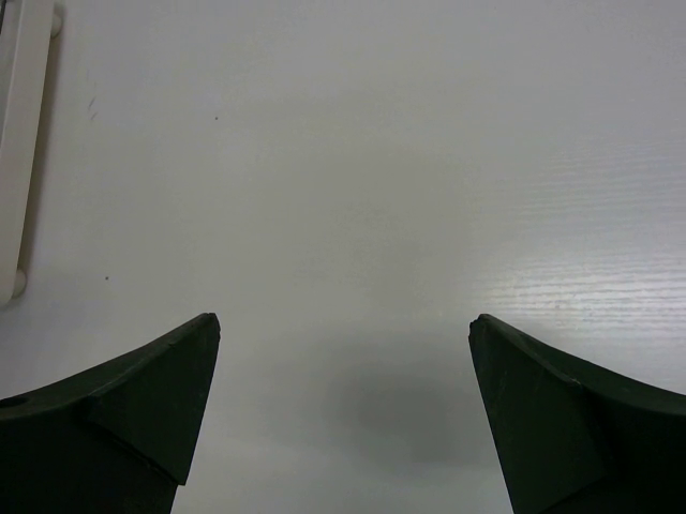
pixel x=168, y=16 → pixel x=137, y=222 length (inches) = 9
additional distance pixel x=75, y=25 beyond pixel x=247, y=433 (inches) = 7
pixel x=168, y=16 depth (inches) = 17
closer to viewer pixel x=137, y=222 vs pixel x=372, y=287 = pixel x=372, y=287
depth reading for pixel x=512, y=228 (inches) = 11
pixel x=432, y=492 range from camera (inches) = 11
straight-line distance pixel x=372, y=287 to pixel x=432, y=492 (inches) = 6
pixel x=247, y=433 ↔ pixel x=512, y=228 distance (inches) = 10
